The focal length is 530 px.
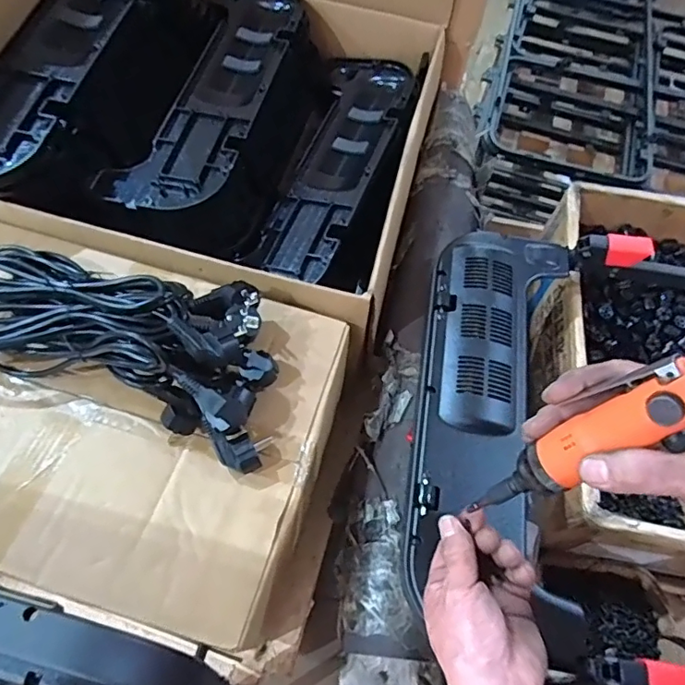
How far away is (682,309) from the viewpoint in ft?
2.729

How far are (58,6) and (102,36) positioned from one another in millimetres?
96

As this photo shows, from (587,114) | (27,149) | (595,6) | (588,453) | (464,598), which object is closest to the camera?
(588,453)

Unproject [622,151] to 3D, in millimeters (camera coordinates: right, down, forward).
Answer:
(982, -668, 1870)

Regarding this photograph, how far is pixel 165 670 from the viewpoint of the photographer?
0.362 metres

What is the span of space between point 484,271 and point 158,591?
1.616ft

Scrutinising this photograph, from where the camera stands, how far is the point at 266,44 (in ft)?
2.637

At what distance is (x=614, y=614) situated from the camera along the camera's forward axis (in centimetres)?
68.4

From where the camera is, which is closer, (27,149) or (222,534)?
(222,534)

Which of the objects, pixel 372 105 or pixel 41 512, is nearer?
pixel 41 512

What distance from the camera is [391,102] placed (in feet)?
2.670

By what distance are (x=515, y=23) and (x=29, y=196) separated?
6.651 feet

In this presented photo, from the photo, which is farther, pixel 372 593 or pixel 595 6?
pixel 595 6

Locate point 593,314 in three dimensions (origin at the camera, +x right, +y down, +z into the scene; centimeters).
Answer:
(39.0, -4.4, 83.1)

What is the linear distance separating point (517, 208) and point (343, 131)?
41.98 inches

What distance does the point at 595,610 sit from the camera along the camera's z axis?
68.4 cm

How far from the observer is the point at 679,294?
0.836 meters

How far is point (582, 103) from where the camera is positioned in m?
1.919

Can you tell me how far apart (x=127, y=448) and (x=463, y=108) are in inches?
28.81

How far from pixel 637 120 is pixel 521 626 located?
1.965 meters

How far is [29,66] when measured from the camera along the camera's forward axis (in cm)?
64.3

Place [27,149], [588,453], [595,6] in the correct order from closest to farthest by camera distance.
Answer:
1. [588,453]
2. [27,149]
3. [595,6]

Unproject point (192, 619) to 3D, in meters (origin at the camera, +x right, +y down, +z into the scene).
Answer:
(-0.129, 0.239, 0.459)
